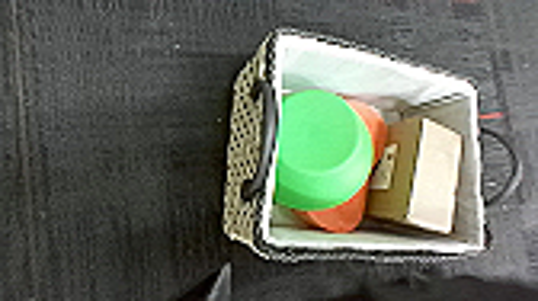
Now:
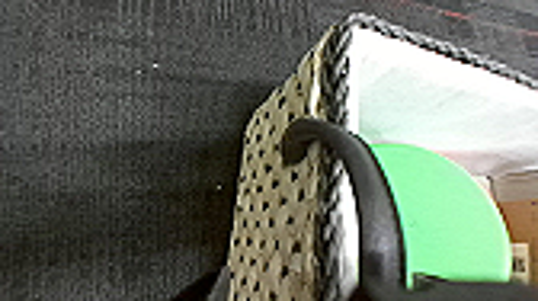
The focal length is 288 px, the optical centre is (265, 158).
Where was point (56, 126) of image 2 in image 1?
[126, 86]
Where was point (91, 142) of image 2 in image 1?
[146, 95]
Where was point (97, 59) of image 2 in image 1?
[142, 45]
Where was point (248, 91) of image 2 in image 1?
[234, 59]
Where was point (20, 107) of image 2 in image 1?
[105, 76]
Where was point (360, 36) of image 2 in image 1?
[282, 39]
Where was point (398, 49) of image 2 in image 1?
[305, 43]
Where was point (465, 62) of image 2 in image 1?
[342, 46]
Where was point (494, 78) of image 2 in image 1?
[358, 53]
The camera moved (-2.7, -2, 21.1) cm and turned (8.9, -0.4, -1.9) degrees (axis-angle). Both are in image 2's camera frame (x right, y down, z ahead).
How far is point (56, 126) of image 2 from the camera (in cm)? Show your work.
Match in image 1: (126, 86)
Lens distortion: small
Corrected for the turn = (126, 86) rotated by (-8.9, 0.4, 1.9) degrees = (134, 128)
Shift in x = 134 - 56 = 78 px
Pixels from centre = 134 - 265 = -131 px
Depth = (focal length * move right - pixels from centre * move ahead) / shift = (288 * (-2.7) - (-131) * 21.1) / 78 = (-777.6 - (-2764.1)) / 78 = 1986.5 / 78 = 25.5 cm
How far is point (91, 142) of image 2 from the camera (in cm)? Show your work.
Match in image 1: (146, 95)
Lens distortion: small
Corrected for the turn = (146, 95) rotated by (-8.9, 0.4, 1.9) degrees = (152, 137)
Shift in x = 152 - 91 = 61 px
Pixels from centre = 152 - 265 = -113 px
Depth = (focal length * move right - pixels from centre * move ahead) / shift = (288 * (-2.7) - (-113) * 21.1) / 61 = (-777.6 - (-2384.3)) / 61 = 1606.7 / 61 = 26.3 cm
